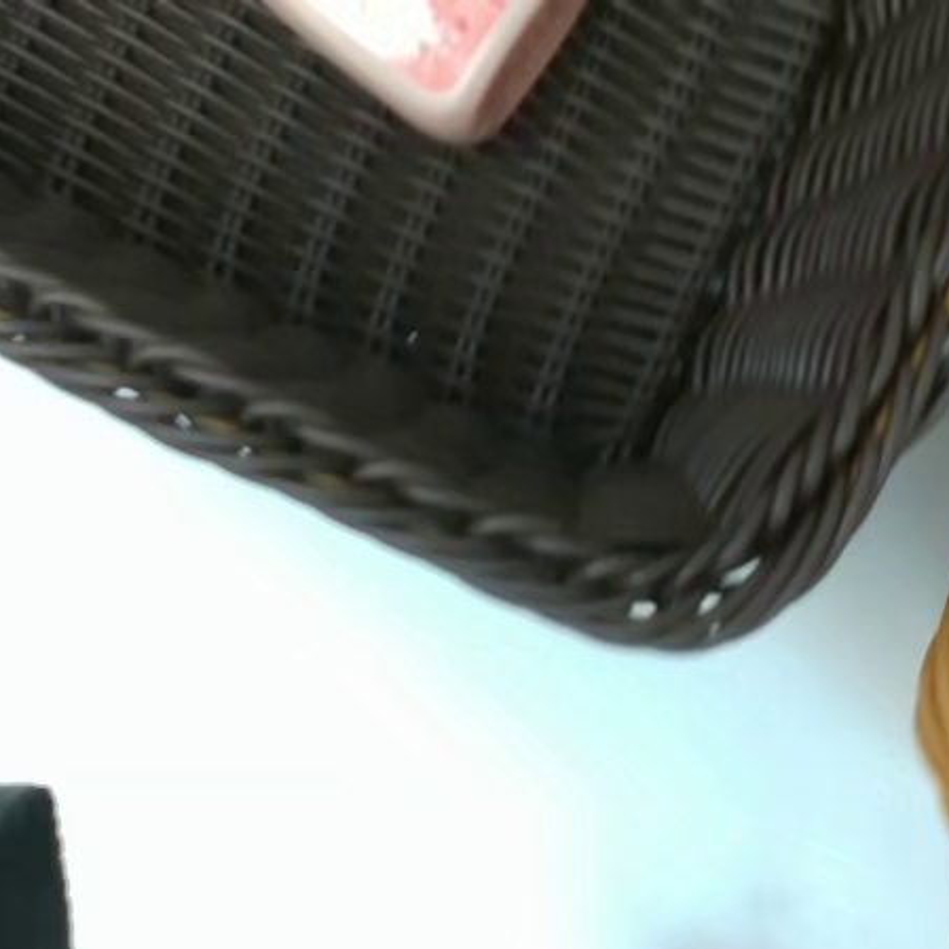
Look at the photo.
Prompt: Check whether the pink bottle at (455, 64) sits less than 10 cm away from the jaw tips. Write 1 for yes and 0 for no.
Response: 0

